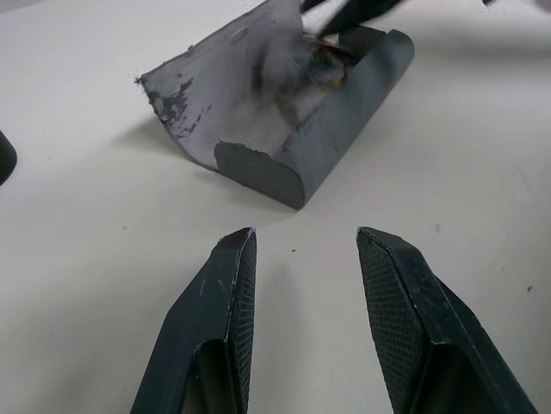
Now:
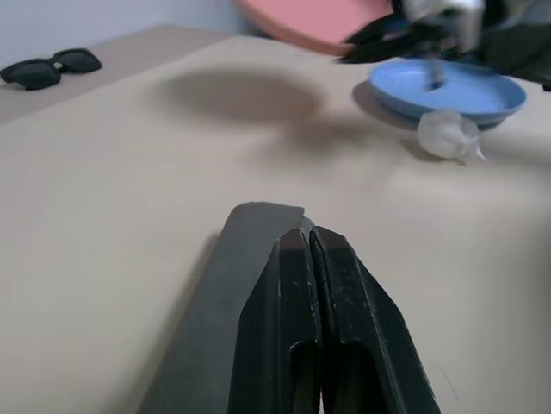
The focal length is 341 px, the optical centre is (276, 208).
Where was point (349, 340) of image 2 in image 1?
on the gripper
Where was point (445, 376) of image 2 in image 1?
[523, 173]
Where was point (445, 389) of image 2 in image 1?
[520, 181]
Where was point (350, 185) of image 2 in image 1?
[465, 28]
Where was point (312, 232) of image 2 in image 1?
on the gripper
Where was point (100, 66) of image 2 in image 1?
out of view
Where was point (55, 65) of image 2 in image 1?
out of view
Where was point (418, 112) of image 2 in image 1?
out of view
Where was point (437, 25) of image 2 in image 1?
out of view
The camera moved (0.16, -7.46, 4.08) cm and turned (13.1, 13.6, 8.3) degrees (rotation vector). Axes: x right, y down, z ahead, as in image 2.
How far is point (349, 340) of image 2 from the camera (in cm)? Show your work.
Same point in image 1: it moves with the camera, so can't triangulate
Estimated depth ≈ 5.7 cm
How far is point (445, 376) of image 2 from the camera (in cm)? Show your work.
Same point in image 1: (523, 173)
Lens distortion: small
Without the rotation = (523, 173) rotated by (-13.1, -13.6, -8.3) degrees = (414, 225)
Parallax in y = 225 − 376 = -151 px
Pixels from centre = 225 − 208 = 17 px
Depth = (focal length × move down − pixels from centre × move ahead) ÷ parallax = (341 × (-7.46) − 17 × 4.08) ÷ (-151) = (-2543.86 − 69.36) ÷ (-151) = -2613.22 ÷ (-151) = 17.3 cm
